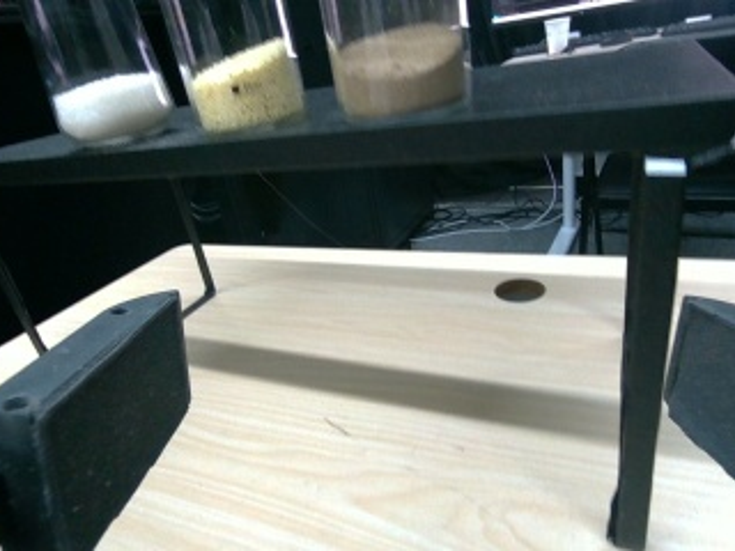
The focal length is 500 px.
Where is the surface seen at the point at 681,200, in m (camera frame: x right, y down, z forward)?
(0.105, -0.025, 0.164)

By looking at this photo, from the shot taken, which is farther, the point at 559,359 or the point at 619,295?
the point at 619,295

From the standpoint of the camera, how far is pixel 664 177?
162 millimetres

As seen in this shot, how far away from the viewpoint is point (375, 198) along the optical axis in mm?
1850

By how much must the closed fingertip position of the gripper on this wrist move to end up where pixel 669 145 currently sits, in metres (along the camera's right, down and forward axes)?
(0.086, -0.048, 0.045)

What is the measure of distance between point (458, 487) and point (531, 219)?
2.12 m

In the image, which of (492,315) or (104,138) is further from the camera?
(492,315)

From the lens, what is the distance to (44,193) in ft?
4.23

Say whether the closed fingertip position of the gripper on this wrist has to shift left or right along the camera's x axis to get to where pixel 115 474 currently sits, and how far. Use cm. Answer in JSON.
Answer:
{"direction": "left", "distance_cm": 4.7}

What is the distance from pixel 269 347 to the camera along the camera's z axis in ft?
1.57

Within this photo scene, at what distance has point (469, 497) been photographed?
0.29m

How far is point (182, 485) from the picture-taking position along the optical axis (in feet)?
1.11

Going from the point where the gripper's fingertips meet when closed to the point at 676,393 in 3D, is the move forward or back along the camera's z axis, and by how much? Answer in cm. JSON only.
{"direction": "back", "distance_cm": 2.4}

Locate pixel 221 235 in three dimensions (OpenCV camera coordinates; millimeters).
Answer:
(-541, -150, 1868)

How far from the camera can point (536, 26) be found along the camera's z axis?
6.267ft

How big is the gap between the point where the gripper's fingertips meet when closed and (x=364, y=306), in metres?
0.41

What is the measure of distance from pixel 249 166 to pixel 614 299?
1.187 feet

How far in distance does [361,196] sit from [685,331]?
1803 millimetres

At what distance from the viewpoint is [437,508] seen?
0.946 feet

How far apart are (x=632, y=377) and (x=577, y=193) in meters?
1.98

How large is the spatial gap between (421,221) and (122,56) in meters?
2.10

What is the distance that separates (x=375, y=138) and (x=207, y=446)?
276 mm

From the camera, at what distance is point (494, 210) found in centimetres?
242.1

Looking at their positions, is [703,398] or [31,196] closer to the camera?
[703,398]

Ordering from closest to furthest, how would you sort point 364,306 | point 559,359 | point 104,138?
point 104,138, point 559,359, point 364,306

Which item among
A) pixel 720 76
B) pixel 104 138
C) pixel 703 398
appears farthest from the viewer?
pixel 104 138

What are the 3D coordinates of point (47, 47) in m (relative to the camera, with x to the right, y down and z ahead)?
(-0.172, -0.123, 0.269)
